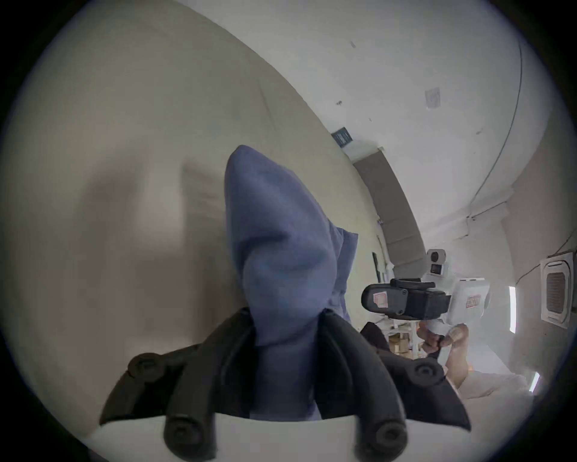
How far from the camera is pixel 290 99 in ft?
1.705

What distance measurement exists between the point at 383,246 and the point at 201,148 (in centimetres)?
112.4

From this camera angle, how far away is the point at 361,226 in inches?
26.16

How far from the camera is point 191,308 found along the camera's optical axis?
0.314ft

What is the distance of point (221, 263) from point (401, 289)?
0.688ft

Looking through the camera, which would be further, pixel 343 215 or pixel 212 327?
pixel 343 215

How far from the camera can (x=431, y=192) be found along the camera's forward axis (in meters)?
2.115

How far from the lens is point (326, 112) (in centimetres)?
98.6

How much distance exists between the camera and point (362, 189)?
109.7 centimetres

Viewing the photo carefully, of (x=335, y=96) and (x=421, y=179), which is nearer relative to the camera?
(x=335, y=96)

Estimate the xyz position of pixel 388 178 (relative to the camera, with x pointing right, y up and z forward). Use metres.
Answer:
(0.795, 0.424, 1.176)

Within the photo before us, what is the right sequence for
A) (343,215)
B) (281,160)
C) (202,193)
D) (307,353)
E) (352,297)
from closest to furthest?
(307,353)
(202,193)
(281,160)
(352,297)
(343,215)

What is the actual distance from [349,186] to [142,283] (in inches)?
31.15

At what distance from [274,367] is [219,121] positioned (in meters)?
0.240

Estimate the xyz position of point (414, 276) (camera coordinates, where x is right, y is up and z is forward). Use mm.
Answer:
(846, -303, 920)

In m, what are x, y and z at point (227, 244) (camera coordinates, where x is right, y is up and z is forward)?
(-0.052, -0.010, 0.138)

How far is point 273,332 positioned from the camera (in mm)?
75

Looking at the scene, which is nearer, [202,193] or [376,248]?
[202,193]

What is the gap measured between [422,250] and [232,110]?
126.8cm

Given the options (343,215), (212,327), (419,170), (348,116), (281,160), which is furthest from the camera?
(419,170)

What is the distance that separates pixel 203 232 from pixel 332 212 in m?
0.331

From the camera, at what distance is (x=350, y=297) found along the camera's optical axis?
13.51 inches

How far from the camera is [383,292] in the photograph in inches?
7.27
